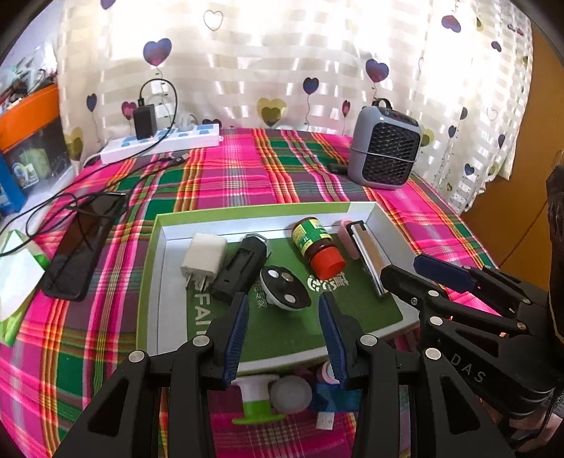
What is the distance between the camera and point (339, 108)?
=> Estimated at 0.485 metres.
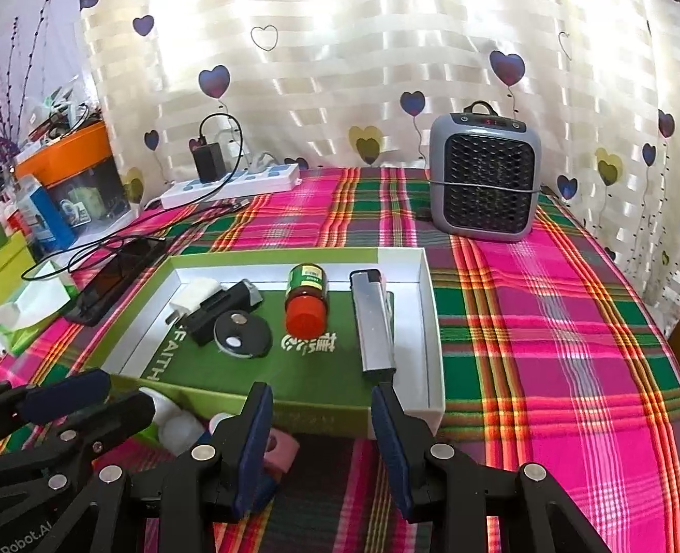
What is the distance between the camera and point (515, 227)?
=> Estimated at 0.291 metres.
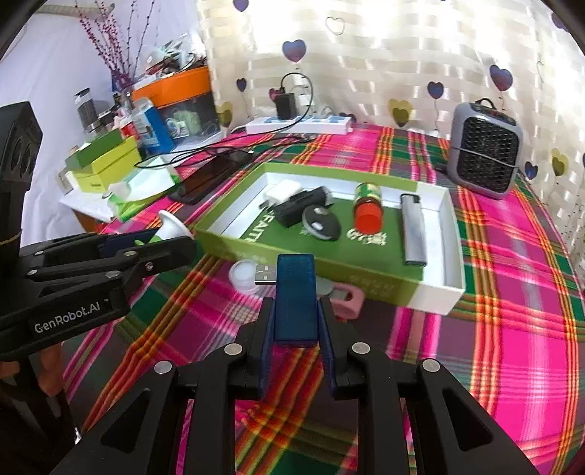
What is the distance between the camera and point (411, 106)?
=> Estimated at 0.434 metres.
